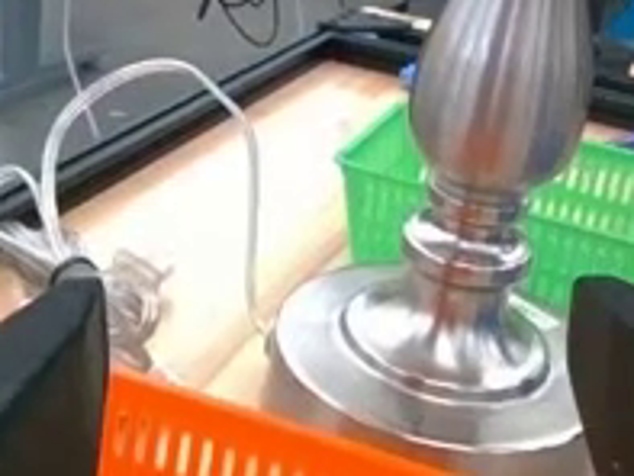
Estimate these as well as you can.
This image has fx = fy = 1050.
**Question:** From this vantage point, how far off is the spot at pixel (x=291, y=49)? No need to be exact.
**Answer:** 77 centimetres

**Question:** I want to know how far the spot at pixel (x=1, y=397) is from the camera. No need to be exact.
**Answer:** 8 centimetres

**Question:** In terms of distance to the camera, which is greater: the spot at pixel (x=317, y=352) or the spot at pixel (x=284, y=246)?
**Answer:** the spot at pixel (x=284, y=246)

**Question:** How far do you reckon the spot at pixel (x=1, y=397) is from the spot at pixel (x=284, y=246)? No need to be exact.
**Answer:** 44 centimetres

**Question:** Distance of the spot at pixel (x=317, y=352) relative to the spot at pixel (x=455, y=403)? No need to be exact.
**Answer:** 5 centimetres

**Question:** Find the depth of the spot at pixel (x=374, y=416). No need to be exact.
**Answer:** 35 centimetres

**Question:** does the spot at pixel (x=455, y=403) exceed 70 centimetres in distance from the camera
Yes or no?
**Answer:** no

